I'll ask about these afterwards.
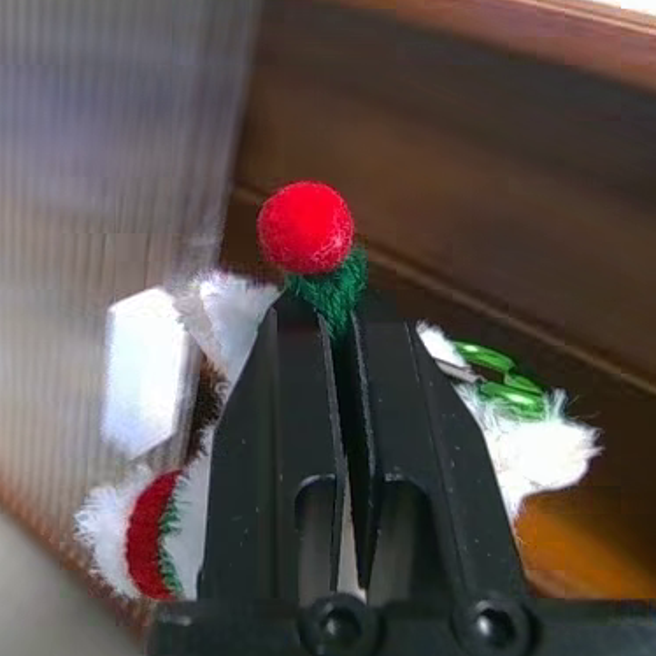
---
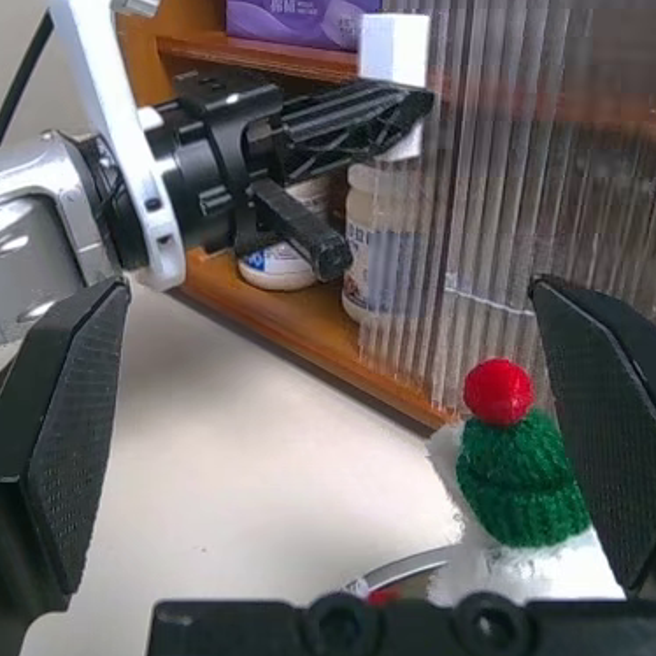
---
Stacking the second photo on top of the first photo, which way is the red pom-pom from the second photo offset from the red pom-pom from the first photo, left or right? right
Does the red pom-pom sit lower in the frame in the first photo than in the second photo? no
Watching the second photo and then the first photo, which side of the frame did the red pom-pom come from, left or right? right
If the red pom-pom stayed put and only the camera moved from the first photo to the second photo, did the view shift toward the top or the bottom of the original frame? the top
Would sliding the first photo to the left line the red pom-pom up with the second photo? no
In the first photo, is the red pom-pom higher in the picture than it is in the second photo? yes
